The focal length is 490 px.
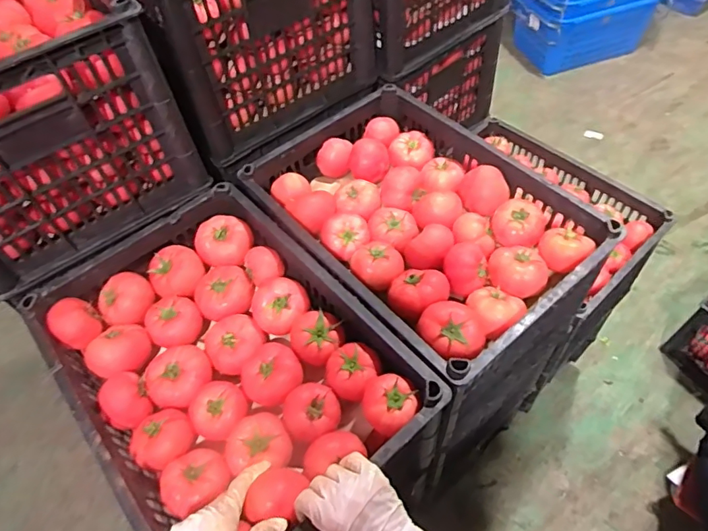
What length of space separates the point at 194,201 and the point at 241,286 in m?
0.203

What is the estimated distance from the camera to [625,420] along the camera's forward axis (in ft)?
5.307

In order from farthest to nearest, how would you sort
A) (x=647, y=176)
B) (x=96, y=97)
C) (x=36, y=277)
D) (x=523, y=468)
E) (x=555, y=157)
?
(x=647, y=176) → (x=523, y=468) → (x=555, y=157) → (x=36, y=277) → (x=96, y=97)

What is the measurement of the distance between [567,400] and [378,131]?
1199mm

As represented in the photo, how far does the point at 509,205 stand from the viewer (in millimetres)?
816

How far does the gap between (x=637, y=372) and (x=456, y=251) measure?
1.346m

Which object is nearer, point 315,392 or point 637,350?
point 315,392

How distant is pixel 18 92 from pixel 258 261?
399 millimetres

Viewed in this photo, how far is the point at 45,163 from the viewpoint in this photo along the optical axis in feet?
2.457

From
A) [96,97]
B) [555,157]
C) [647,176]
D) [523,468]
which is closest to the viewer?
[96,97]

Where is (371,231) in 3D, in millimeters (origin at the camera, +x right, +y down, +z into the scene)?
(30, -59, 852)

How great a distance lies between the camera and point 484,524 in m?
1.462

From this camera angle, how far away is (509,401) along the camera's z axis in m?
1.161

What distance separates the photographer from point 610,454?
1540 mm

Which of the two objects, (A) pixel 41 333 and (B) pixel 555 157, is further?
(B) pixel 555 157

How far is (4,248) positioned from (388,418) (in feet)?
2.119

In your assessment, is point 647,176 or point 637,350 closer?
point 637,350

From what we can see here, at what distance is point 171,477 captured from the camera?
598 millimetres

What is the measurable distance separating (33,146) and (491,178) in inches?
28.16

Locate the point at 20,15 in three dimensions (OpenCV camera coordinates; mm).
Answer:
(-684, -512, 1012)

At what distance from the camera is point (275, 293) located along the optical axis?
2.472 ft

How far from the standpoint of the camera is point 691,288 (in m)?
1.962

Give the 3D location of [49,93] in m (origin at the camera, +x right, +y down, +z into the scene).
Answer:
(-0.423, -0.239, 0.687)
